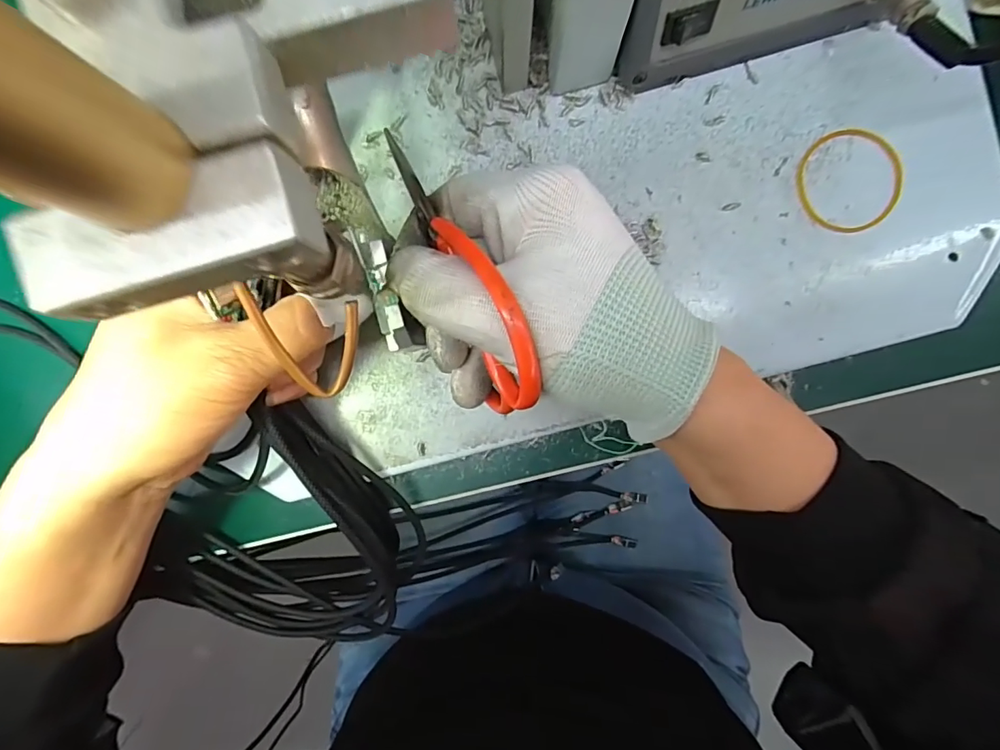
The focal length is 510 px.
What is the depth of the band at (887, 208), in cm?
23.3
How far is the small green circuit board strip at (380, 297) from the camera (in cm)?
20.1
